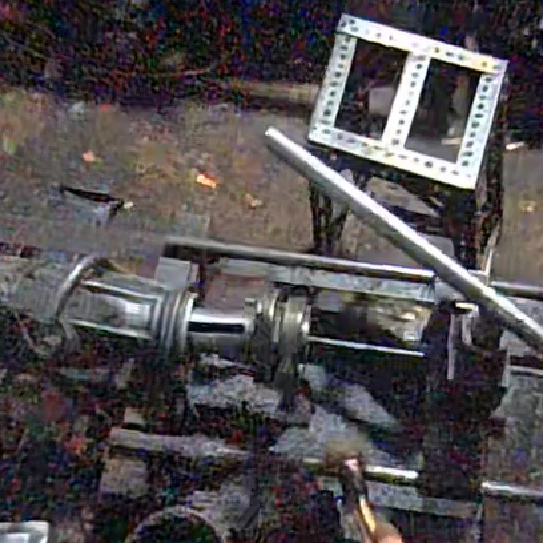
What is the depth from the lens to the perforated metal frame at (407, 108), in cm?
110.1
